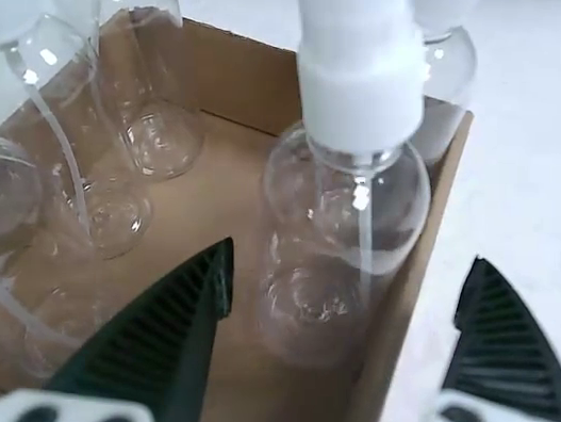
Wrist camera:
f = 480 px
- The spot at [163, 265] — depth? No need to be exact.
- 22 centimetres.
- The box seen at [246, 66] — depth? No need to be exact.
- 23 centimetres.
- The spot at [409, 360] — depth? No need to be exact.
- 19 centimetres.
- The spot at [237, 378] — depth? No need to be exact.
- 20 centimetres.
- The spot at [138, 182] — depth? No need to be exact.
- 24 centimetres.
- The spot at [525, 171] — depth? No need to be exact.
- 24 centimetres.
